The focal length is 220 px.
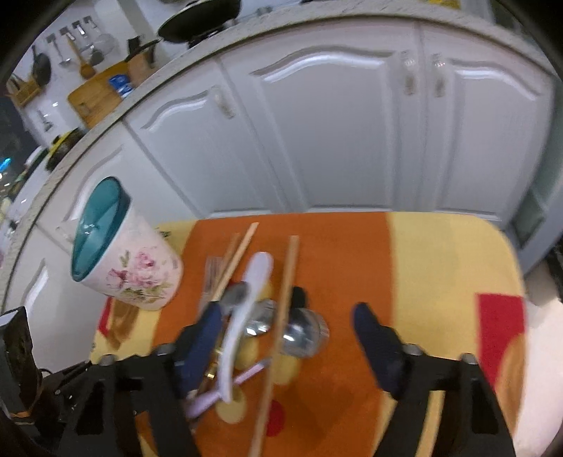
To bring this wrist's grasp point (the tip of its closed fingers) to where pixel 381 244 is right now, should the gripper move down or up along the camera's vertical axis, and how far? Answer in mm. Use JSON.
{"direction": "up", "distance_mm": 42}

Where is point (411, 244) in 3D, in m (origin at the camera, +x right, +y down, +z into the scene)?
(0.125, -0.006, 0.185)

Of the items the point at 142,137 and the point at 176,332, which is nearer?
the point at 176,332

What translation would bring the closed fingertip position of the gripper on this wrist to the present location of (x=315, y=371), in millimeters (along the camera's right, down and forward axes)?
(25, 62, 26)

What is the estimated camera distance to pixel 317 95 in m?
0.40

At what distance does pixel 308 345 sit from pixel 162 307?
19.6 cm

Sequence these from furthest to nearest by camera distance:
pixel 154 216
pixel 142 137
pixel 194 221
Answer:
pixel 154 216, pixel 142 137, pixel 194 221

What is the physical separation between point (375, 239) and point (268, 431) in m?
0.20

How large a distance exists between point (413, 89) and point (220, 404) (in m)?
0.61

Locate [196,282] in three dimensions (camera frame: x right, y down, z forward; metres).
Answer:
(-0.104, 0.039, 0.247)

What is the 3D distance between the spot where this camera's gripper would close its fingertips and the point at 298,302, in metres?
0.07

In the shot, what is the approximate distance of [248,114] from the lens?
1.576ft

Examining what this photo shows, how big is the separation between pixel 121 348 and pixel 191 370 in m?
0.27

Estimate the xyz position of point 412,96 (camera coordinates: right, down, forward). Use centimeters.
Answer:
(28.4, -33.6, 32.2)

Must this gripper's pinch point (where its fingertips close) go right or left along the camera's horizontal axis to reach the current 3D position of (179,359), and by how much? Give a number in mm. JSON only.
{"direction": "left", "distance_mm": 40}

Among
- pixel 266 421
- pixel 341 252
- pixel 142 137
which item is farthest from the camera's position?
pixel 142 137

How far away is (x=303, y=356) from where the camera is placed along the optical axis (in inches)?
6.32

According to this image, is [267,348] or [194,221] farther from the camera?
[194,221]

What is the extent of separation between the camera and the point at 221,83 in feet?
1.32

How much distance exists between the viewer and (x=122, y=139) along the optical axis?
1.768ft

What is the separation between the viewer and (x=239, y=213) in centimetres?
89.7

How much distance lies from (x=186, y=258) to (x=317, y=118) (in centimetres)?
43.4

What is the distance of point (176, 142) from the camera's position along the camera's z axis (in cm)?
59.9

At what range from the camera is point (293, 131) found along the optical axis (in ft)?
1.65

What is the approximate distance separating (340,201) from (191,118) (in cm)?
54.3

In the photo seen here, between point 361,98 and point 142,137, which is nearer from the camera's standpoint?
point 361,98

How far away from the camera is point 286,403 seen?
0.15 m
